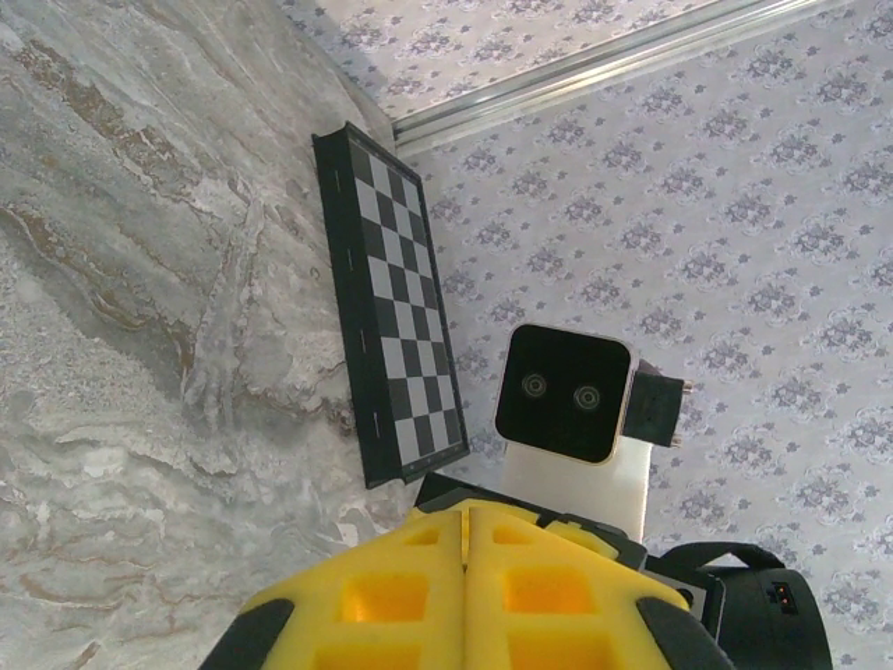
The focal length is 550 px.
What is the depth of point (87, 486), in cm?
27.1
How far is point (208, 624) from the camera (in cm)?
31.9
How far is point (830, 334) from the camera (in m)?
0.627
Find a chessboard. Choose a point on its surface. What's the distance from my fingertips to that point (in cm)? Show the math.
Where the fingertips would meet: at (461, 541), depth ≈ 9.3 cm
Chessboard: at (405, 390), depth ≈ 53.6 cm
Ahead = object depth - fingertip depth = 53.6 - 9.3 = 44.3 cm
Right of the fingertips ≈ -4.8 cm
Down from the fingertips ≈ 1.8 cm
Total distance = √(ahead² + right² + down²) = √(44.3² + (-4.8)² + 1.8²) = 44.6 cm
